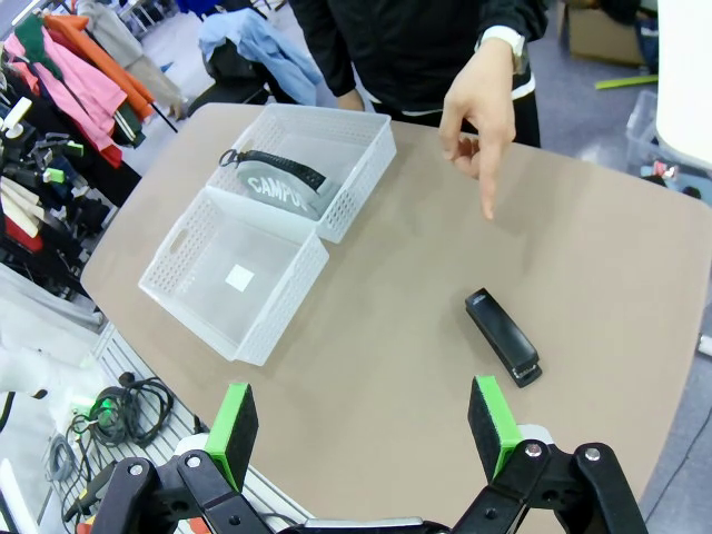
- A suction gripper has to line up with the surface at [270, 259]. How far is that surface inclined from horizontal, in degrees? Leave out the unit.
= 1
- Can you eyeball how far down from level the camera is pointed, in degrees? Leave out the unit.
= 54
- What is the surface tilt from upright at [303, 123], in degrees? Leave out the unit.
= 11
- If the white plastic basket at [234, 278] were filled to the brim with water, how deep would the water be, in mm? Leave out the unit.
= 71
